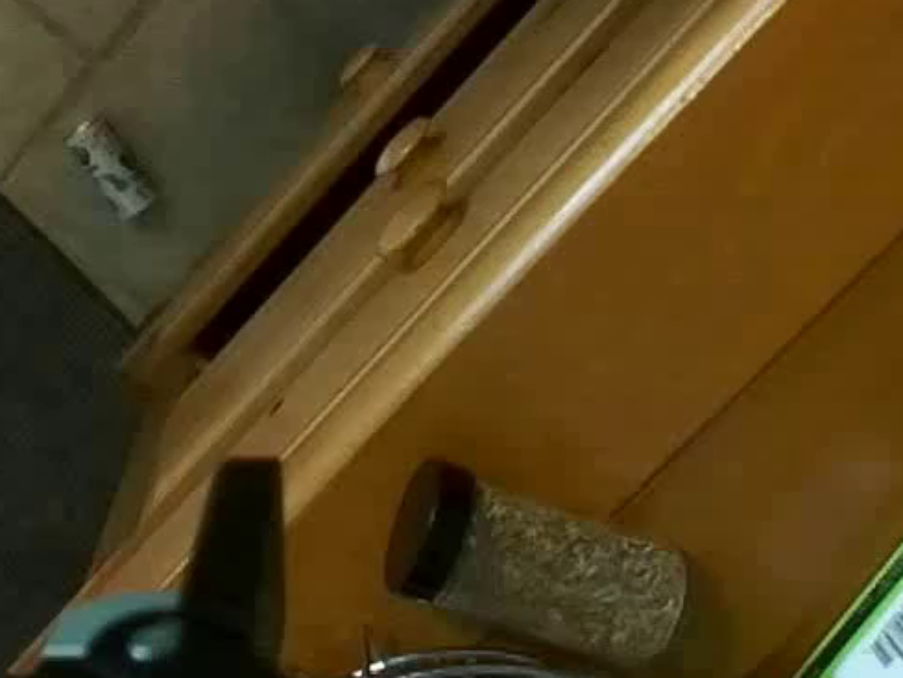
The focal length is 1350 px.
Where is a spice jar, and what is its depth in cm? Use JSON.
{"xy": [506, 562], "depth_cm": 41.8}
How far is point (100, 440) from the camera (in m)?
1.414
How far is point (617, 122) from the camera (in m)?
0.427
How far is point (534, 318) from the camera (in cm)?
43.0
